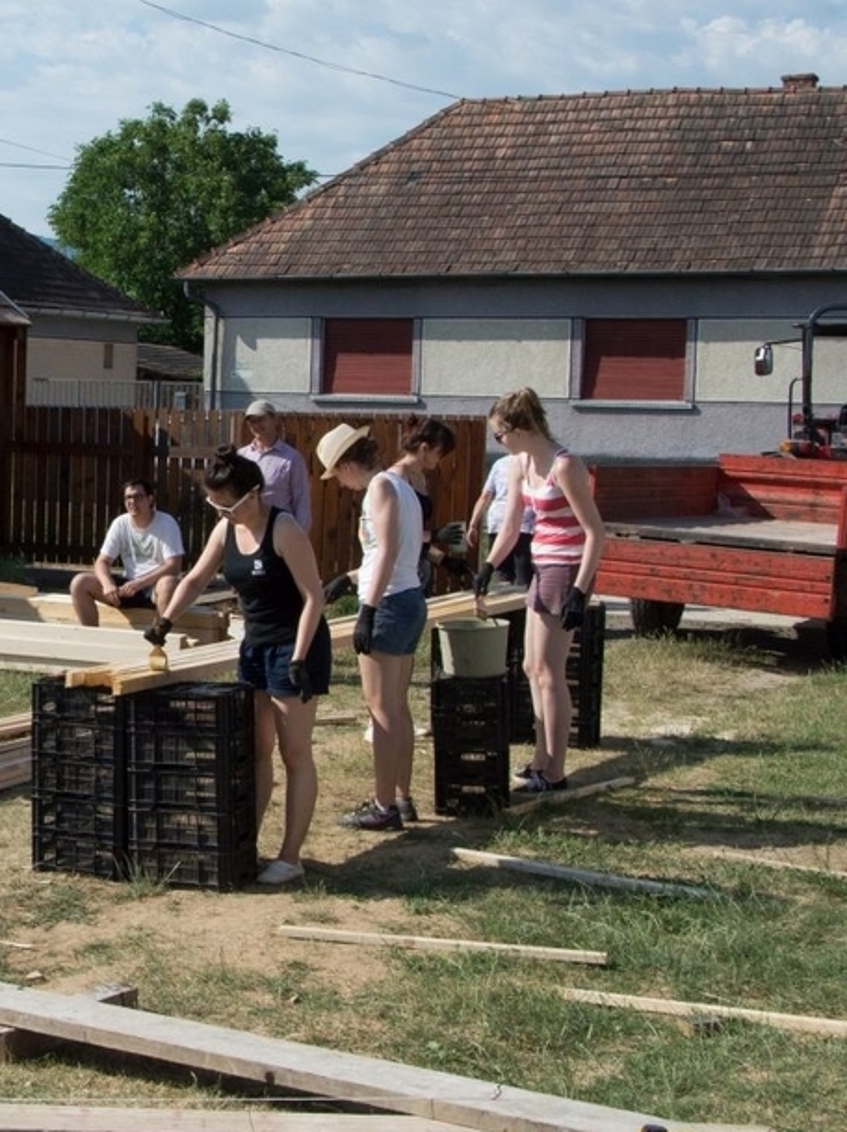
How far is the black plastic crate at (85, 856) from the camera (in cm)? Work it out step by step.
Opposite edges: (31, 849), (126, 860)
Real span ≈ 36.8 cm
Span in the image = √((126 − 31)² + (860 − 849)²) = 96 px
Focal length ≈ 1990 px
Distance = focal length × real span / span in the image = 1990 × 36.8 / 96 = 762.8 cm
